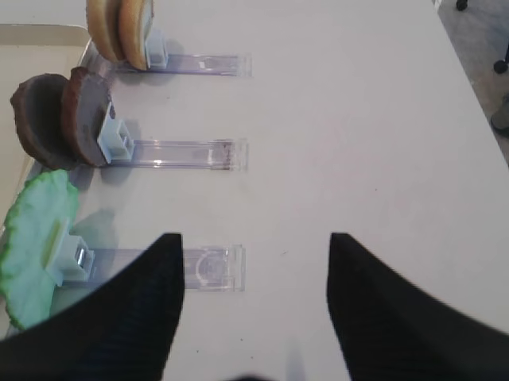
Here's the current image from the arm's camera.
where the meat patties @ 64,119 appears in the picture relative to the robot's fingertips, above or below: above
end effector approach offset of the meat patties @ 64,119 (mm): 186
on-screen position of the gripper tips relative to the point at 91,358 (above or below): above
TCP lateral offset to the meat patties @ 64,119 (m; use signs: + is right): -0.140
